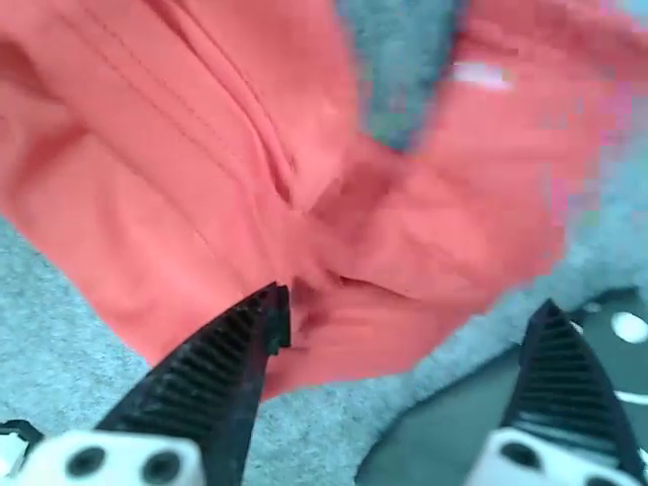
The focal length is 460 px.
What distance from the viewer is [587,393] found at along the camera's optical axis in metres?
0.087

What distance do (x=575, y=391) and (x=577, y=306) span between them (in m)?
0.112

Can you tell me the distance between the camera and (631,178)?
16.1cm

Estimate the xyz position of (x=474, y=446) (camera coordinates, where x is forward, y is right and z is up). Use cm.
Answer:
(20.8, 7.0, -9.4)

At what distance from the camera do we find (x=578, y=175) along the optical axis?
160mm

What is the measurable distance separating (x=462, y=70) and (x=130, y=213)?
0.407 ft

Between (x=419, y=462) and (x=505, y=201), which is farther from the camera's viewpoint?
(x=419, y=462)

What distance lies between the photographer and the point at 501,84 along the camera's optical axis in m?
0.143

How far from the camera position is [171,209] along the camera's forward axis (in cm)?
16.6

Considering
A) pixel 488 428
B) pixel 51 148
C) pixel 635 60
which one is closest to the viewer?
pixel 635 60

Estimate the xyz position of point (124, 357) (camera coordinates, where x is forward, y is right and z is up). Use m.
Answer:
(0.216, -0.091, -0.057)

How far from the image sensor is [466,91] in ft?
0.479

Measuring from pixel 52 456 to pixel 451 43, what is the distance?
0.145 metres

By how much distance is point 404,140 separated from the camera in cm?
15.2

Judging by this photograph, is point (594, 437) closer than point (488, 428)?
Yes

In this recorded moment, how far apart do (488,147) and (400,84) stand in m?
0.035

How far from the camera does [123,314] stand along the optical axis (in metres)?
0.189

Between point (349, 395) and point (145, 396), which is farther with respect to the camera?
point (349, 395)

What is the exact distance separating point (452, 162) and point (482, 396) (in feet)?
0.361

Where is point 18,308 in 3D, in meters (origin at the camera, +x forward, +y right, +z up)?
(0.202, -0.131, -0.031)

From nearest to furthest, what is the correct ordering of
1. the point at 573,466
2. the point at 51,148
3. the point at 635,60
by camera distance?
the point at 573,466, the point at 635,60, the point at 51,148

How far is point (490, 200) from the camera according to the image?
15.5 centimetres

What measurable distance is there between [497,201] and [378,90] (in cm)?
5.5
